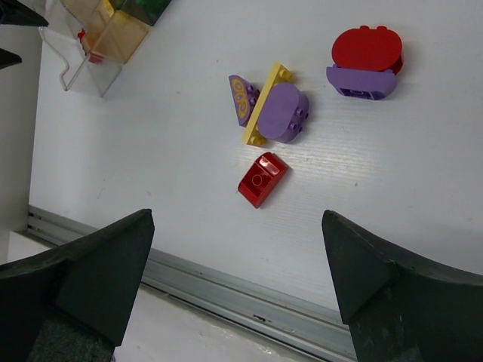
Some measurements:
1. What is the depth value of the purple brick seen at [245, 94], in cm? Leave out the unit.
34.1
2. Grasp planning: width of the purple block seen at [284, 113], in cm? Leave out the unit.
4.7
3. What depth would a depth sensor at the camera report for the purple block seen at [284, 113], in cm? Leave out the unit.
31.7
